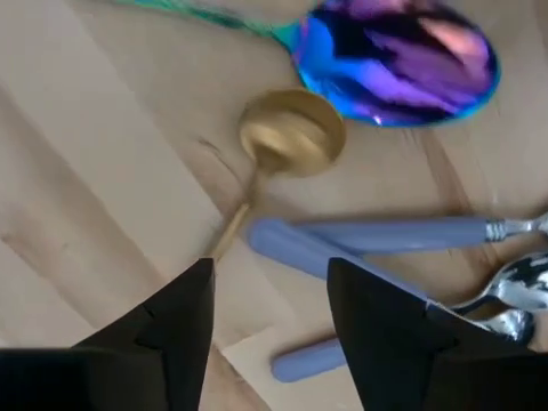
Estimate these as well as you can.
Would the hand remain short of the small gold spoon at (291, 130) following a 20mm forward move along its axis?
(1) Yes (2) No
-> (1) Yes
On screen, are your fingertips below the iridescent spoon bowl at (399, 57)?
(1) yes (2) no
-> (1) yes
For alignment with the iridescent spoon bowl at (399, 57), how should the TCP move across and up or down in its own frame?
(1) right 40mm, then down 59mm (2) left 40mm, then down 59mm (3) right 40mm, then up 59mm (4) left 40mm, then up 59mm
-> (3) right 40mm, then up 59mm
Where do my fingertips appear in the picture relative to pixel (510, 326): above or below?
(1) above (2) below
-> (1) above
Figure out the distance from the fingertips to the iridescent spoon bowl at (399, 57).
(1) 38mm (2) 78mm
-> (2) 78mm
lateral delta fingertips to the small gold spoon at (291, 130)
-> right 8mm
